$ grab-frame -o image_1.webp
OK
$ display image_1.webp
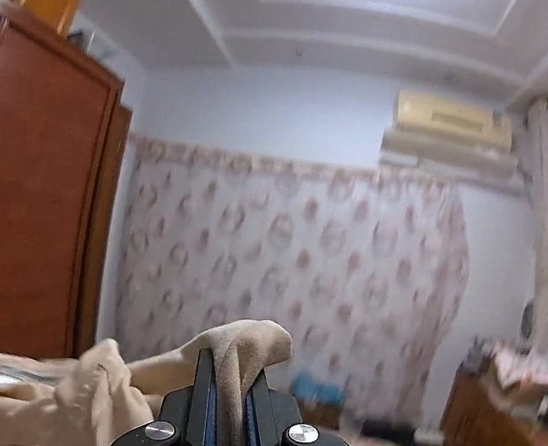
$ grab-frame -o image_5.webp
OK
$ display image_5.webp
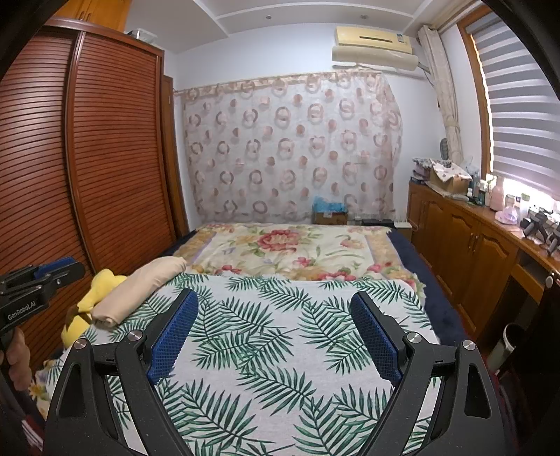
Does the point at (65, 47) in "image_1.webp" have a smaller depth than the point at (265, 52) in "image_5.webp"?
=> Yes
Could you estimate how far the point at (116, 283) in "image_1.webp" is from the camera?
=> About 238 centimetres
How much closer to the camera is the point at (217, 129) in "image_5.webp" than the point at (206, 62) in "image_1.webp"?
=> 39 centimetres
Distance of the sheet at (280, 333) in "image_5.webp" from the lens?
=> About 33 centimetres
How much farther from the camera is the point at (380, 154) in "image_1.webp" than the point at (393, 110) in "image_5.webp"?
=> 59 centimetres
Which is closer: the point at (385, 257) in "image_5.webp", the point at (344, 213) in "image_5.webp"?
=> The point at (385, 257) in "image_5.webp"
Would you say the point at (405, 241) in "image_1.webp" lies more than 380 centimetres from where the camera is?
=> No
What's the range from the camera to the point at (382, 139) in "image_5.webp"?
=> About 175 centimetres
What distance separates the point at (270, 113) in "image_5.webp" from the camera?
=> About 187 centimetres
